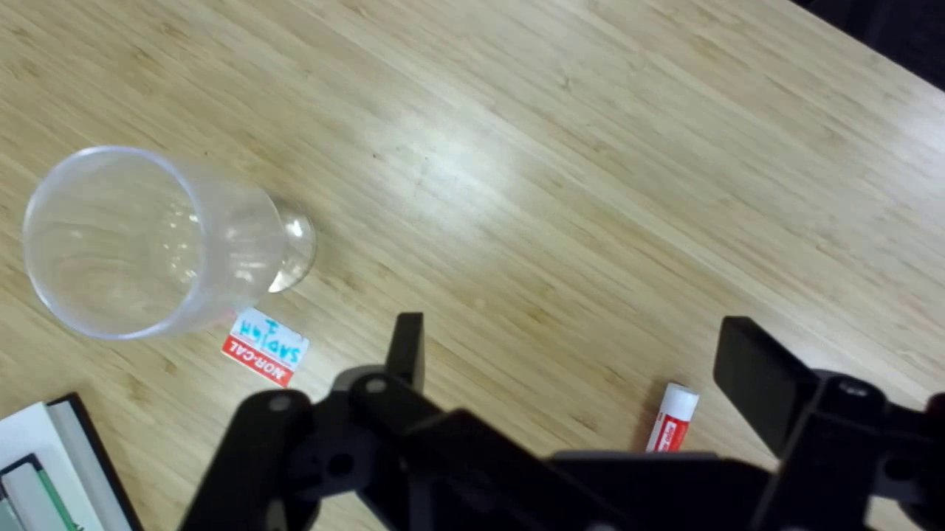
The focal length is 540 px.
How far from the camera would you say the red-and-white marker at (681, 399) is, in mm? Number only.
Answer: 316
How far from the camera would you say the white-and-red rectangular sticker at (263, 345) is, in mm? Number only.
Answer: 359
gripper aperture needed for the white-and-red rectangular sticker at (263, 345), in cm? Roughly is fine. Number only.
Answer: 5
